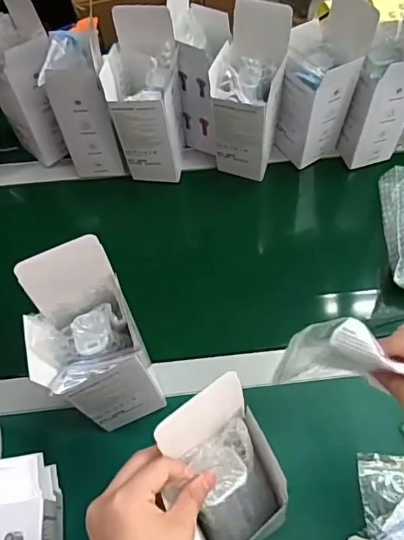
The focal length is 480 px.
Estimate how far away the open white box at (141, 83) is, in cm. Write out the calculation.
Edges: (132, 5), (147, 181)
Physical size ≈ 24.1 cm
Apparent size = √((147 - 132)² + (181 - 5)²) = 177 px
Distance = focal length × physical size / apparent size = 480 × 24.1 / 177 = 65.4 cm
